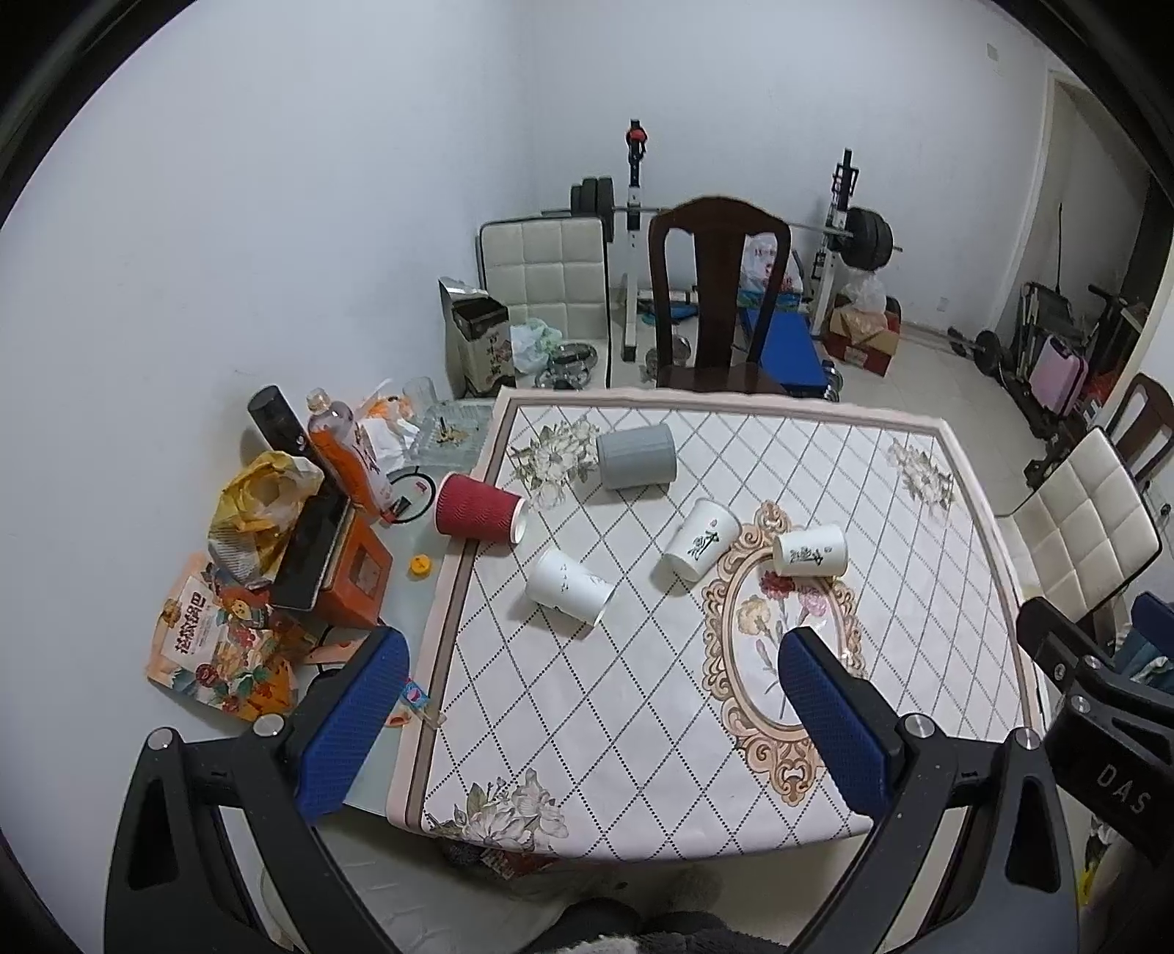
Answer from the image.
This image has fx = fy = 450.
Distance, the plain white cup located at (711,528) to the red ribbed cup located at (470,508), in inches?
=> 11.9 in.
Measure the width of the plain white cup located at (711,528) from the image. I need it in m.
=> 0.060 m.
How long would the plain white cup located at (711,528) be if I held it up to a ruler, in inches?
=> 4.0 in.
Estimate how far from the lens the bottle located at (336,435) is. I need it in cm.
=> 52.2 cm.
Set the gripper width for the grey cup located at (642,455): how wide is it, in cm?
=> 10.5 cm.
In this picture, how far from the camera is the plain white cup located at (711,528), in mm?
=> 533 mm.
